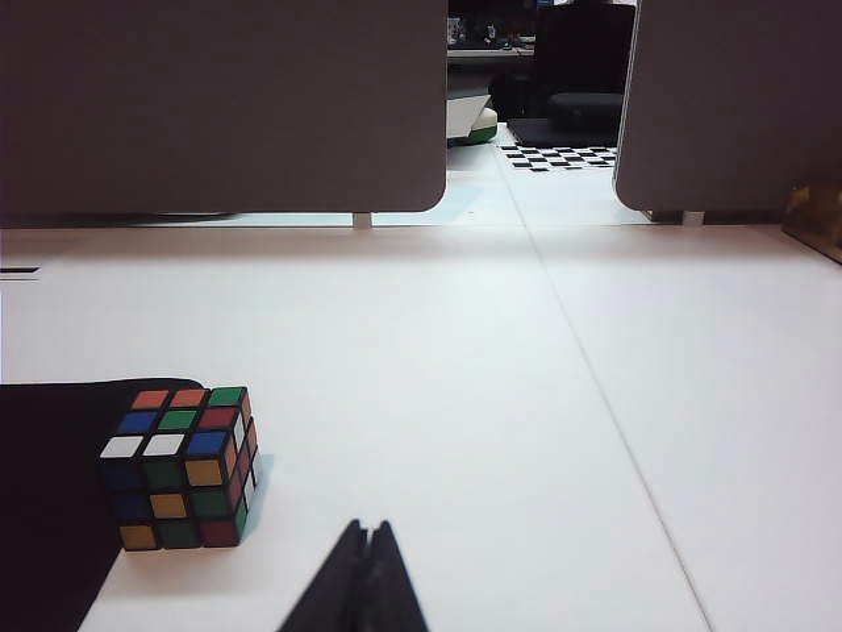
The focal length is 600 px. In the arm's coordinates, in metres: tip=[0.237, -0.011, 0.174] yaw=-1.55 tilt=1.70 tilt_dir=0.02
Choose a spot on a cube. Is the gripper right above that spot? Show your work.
Cube: at (182, 468)
Going straight down, the gripper lands: below the picture
Error right in the picture ≈ -0.107 m
Error up in the picture ≈ 0.149 m
Picture right, in the arm's axes = (cos(yaw), sin(yaw)) = (cos(-1.55), sin(-1.55)) = (0.021, -1.000)
Picture up, in the arm's axes = (-sin(yaw), cos(yaw)) = (1.000, 0.021)
Move = error right * picture right + error up * picture up = -0.107 * (0.021, -1.000) + 0.149 * (1.000, 0.021) = (0.147, 0.110) m
Goal = tip + move = (0.237, -0.011) + (0.147, 0.110) = (0.384, 0.099) m
Length of the move = sqrt(0.147^2 + 0.110^2) = 0.184 m
Lined up (within 0.02 m)? 0.184 >= 0.02, so no
